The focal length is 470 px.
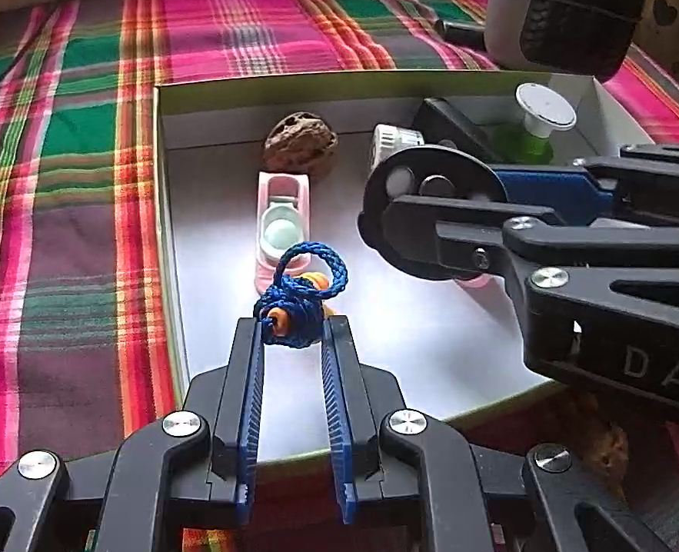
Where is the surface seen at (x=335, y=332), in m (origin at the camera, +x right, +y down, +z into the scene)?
(-0.001, 0.014, 0.114)

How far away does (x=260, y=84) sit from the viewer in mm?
179

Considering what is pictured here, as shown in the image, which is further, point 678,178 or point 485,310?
point 485,310

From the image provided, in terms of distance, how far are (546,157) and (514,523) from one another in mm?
202

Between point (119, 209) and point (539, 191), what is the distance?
0.154 metres

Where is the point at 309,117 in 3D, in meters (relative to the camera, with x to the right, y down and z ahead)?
(-0.011, -0.063, 0.182)

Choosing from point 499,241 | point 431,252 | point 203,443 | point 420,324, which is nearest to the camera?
point 203,443

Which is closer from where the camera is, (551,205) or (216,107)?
(551,205)

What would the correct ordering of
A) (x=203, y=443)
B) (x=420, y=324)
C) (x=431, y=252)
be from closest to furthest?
1. (x=203, y=443)
2. (x=431, y=252)
3. (x=420, y=324)

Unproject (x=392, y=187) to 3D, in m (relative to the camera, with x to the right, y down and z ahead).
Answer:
(0.017, -0.027, 0.146)

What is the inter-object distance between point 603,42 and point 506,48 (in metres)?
0.073

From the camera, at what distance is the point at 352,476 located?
3.02 inches

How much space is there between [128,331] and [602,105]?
0.264 meters

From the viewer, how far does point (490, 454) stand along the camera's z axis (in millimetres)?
80

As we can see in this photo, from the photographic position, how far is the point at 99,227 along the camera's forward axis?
0.167 meters

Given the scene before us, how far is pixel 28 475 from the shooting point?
0.061m

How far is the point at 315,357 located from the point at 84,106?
6.74 inches

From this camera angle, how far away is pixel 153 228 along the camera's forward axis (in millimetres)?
170

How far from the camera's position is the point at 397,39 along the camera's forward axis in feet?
0.920

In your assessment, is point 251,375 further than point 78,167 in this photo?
No

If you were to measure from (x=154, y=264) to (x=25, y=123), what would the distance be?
118 mm

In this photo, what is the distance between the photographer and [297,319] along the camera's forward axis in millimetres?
118

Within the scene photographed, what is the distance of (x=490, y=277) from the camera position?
0.180 m
